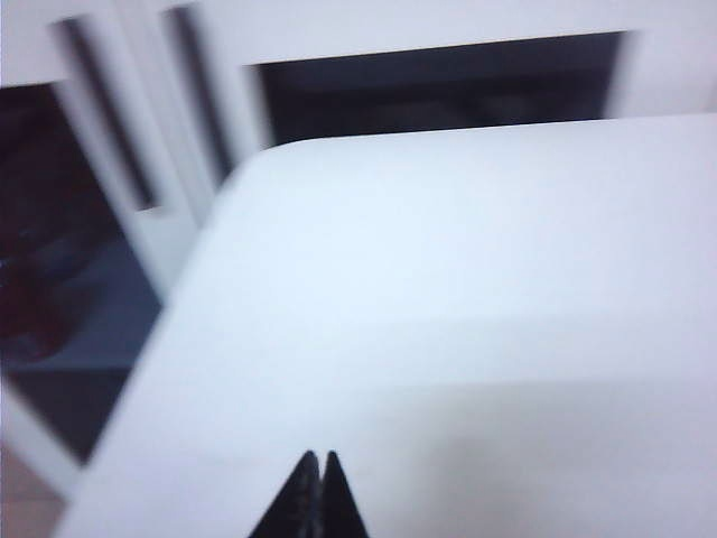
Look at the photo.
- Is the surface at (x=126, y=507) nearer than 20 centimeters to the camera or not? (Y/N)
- Y.
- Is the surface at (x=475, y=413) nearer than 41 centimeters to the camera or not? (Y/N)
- Y.
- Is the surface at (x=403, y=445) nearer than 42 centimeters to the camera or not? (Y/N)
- Y.
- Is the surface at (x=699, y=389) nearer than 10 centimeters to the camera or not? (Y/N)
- N.
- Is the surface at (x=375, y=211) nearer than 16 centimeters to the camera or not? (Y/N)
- N.
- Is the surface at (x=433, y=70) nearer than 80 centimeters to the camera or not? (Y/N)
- Y.
